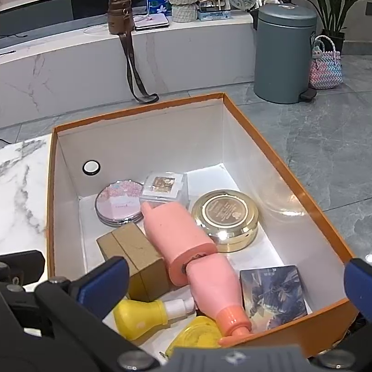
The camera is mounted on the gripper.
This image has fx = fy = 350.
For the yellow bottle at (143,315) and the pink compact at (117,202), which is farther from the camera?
The pink compact.
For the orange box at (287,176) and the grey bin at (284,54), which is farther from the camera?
The grey bin.
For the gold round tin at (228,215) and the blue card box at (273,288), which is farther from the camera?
The gold round tin.
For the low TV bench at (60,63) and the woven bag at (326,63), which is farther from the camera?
The woven bag.
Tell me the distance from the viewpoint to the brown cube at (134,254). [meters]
~0.300 meters.
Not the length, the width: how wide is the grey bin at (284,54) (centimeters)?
~23.4 centimeters.
